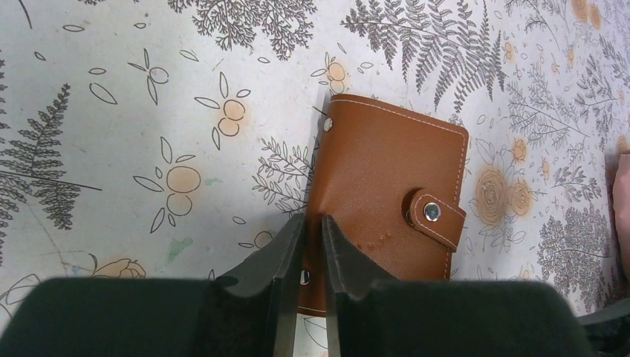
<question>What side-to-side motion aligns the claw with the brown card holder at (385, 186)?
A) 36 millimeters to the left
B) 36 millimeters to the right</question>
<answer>B) 36 millimeters to the right</answer>
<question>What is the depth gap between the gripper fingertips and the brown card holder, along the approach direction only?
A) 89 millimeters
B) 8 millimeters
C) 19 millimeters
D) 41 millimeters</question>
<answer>C) 19 millimeters</answer>
